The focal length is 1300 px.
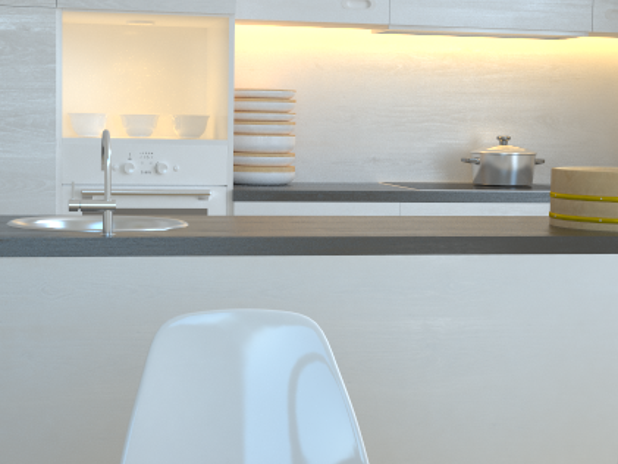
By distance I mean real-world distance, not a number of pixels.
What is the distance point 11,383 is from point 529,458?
3.71 feet

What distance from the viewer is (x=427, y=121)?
5.23 m

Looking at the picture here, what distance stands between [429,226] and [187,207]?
1615mm

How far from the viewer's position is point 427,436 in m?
2.81

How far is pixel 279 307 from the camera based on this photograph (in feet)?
8.90

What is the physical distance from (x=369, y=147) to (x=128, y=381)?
2684mm

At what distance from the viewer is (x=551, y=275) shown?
112 inches

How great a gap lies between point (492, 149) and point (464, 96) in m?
0.31

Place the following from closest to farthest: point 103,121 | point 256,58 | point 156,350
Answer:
point 156,350 → point 103,121 → point 256,58

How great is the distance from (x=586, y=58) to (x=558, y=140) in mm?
358

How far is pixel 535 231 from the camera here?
2.95 metres

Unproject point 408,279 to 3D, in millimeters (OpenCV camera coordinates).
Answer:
(213, 102, 2767)

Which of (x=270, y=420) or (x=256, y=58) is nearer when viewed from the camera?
(x=270, y=420)

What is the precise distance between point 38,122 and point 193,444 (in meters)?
2.58

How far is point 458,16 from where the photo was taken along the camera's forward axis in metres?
4.82

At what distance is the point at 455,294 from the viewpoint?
2791mm

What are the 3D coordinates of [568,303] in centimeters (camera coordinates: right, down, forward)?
(57, 16, 285)

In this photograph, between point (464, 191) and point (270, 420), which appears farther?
point (464, 191)

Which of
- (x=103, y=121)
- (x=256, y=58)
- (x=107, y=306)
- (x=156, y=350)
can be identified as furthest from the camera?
(x=256, y=58)

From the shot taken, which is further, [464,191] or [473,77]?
[473,77]

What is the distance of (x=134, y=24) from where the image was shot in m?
4.78

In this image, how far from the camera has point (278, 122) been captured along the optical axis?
4822 millimetres

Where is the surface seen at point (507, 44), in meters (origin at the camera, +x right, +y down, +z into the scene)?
(0.81, -0.76, 5.28)
